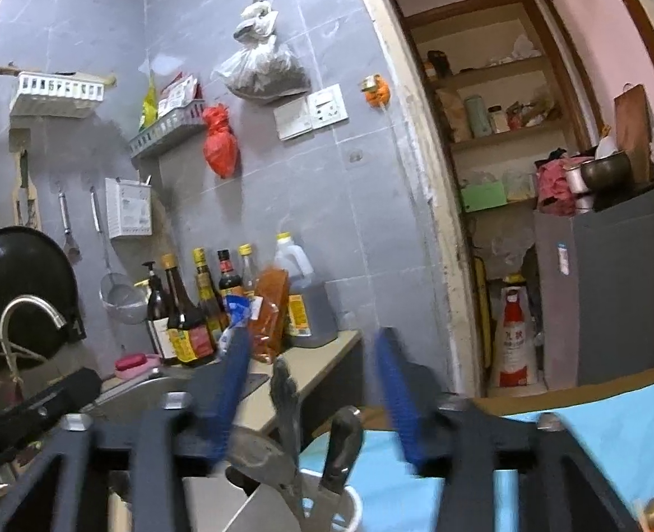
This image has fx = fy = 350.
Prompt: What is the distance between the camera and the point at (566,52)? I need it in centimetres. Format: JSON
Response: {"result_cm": 125.1}

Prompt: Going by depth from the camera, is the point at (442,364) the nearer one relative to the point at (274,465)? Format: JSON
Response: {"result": false}

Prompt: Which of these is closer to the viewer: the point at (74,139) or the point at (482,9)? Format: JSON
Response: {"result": "point at (74,139)"}

